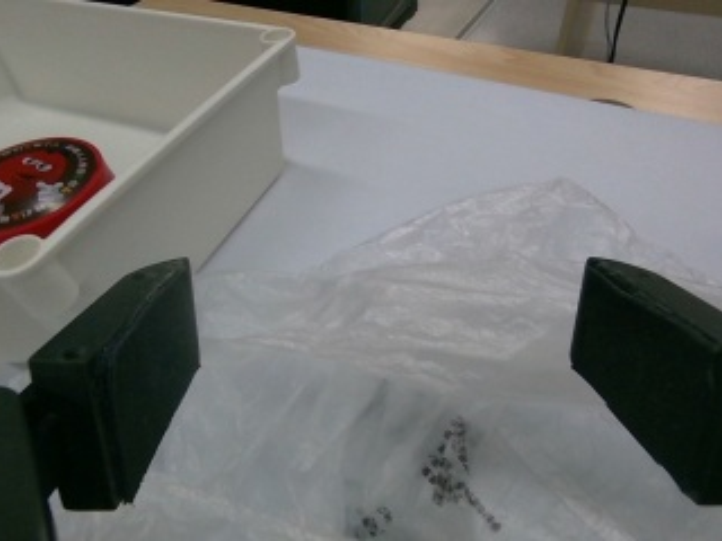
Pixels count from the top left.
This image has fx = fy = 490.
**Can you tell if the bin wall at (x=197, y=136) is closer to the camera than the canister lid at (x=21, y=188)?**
no

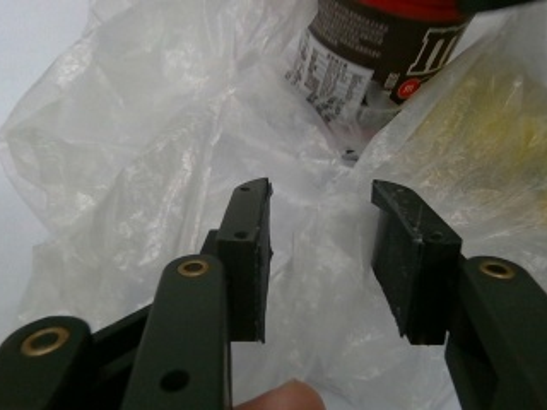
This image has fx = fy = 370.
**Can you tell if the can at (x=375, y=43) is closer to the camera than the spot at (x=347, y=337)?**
no

